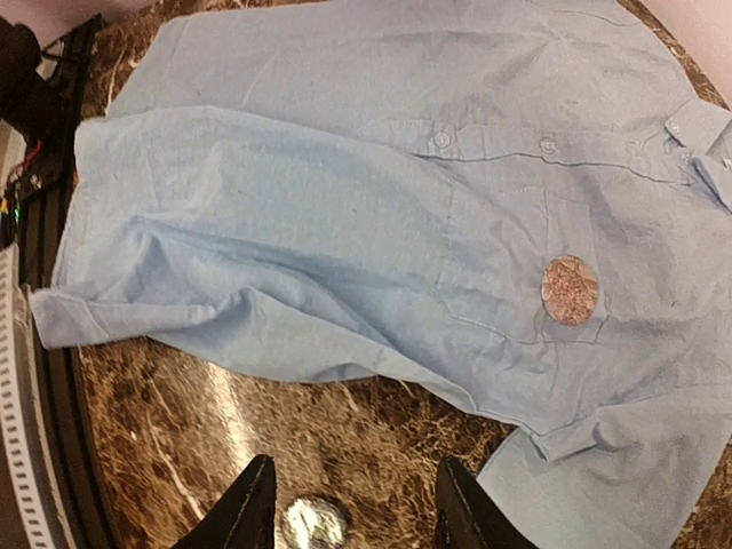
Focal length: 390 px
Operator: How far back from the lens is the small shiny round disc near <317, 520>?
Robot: 0.215 m
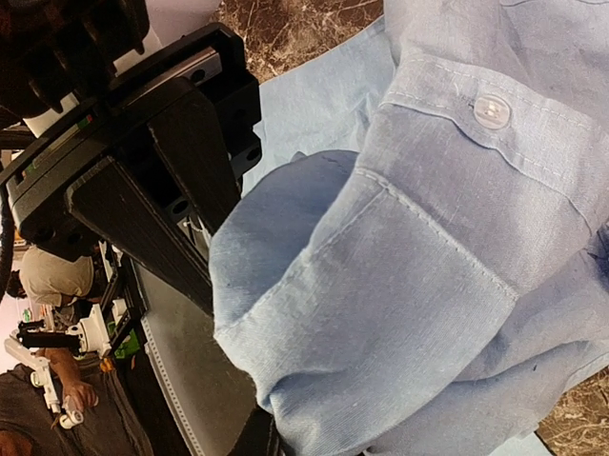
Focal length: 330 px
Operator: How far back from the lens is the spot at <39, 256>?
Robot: 1.748 m
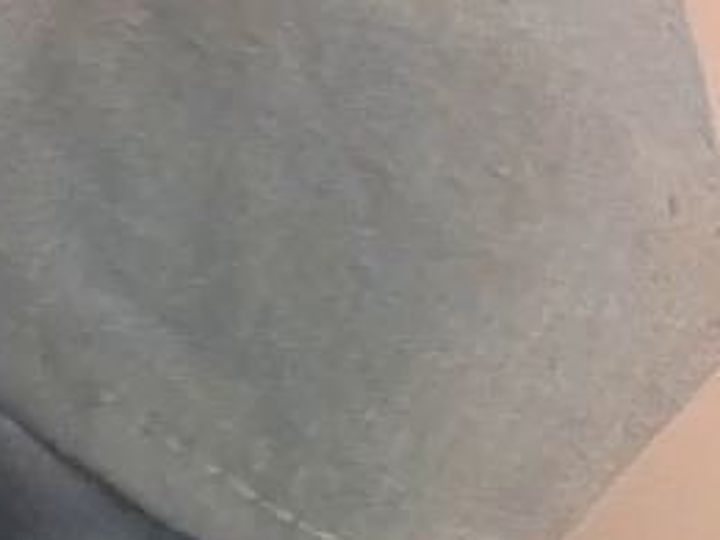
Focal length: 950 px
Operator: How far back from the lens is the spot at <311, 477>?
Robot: 0.102 m
